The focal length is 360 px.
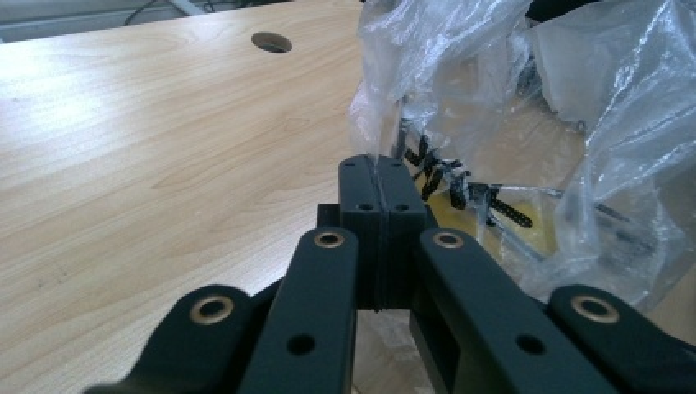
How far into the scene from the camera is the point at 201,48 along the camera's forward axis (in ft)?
1.26

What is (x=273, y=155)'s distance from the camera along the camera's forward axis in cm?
30.5

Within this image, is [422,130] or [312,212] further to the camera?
[312,212]

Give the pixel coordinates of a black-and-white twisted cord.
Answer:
(468, 192)

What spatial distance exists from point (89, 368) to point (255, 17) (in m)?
0.43

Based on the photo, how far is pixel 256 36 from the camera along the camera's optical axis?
432 mm

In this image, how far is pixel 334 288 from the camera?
0.210ft

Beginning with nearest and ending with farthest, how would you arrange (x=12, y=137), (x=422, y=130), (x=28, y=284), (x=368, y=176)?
(x=368, y=176) → (x=422, y=130) → (x=28, y=284) → (x=12, y=137)

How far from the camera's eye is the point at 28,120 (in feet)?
0.86

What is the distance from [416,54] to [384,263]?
97 mm

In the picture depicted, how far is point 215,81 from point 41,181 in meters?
0.17

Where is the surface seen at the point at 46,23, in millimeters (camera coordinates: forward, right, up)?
(1318, -1121, 646)

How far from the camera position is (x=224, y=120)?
318 mm

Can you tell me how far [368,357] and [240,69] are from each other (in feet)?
1.02

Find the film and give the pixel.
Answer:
(381, 123)

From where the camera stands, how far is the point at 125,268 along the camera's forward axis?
0.21m

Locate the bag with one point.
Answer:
(509,91)

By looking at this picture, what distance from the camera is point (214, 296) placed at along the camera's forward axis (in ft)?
0.21

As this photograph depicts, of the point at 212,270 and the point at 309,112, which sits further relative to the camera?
the point at 309,112

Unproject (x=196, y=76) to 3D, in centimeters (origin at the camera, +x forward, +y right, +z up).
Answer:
(34.9, -15.0, 11.9)
